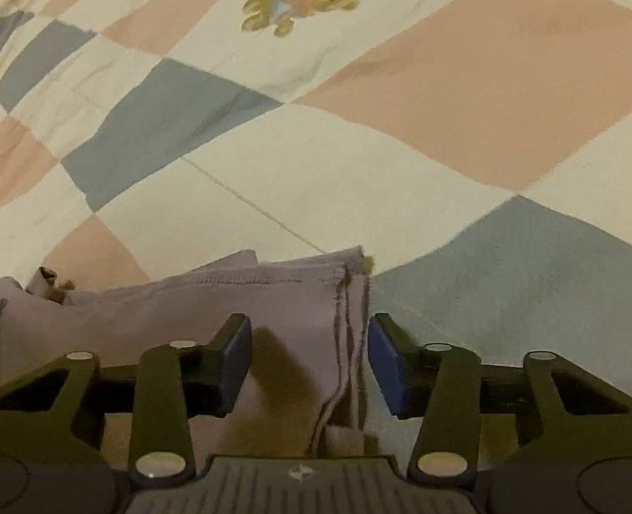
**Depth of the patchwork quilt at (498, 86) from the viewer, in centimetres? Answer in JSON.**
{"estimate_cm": 19.1}

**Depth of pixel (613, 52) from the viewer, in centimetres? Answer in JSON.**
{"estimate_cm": 16.8}

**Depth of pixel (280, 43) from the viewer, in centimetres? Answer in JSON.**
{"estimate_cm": 26.1}

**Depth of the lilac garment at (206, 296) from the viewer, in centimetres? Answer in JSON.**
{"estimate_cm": 17.7}

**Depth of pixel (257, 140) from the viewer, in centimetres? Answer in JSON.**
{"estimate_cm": 24.4}

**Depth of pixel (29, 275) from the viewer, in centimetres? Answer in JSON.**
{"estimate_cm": 31.3}

